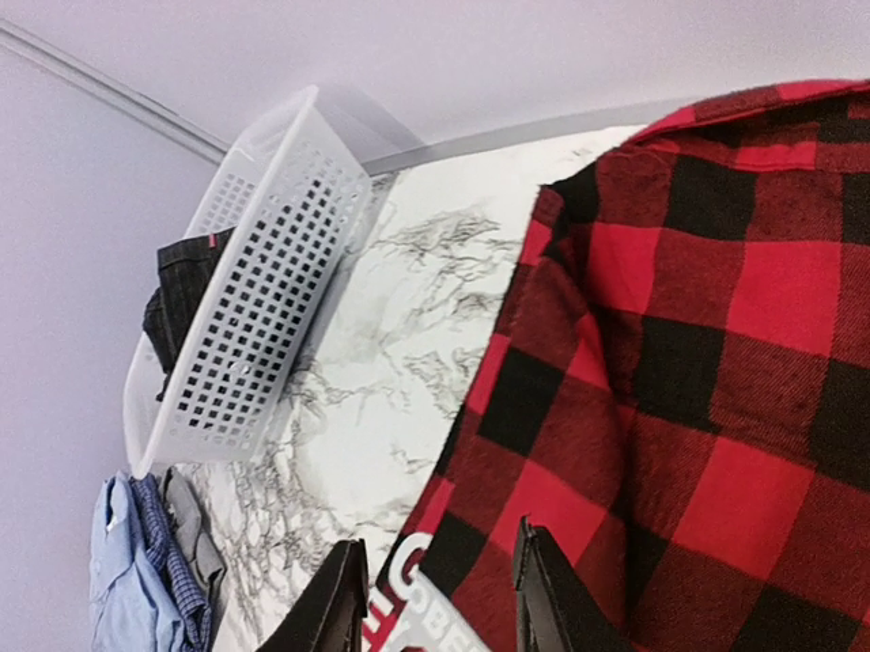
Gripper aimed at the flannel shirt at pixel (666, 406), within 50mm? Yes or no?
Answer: No.
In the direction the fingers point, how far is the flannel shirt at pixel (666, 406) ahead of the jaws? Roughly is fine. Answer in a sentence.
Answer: In the pointing direction, the distance still to close between the jaws and the flannel shirt at pixel (666, 406) is 64mm.
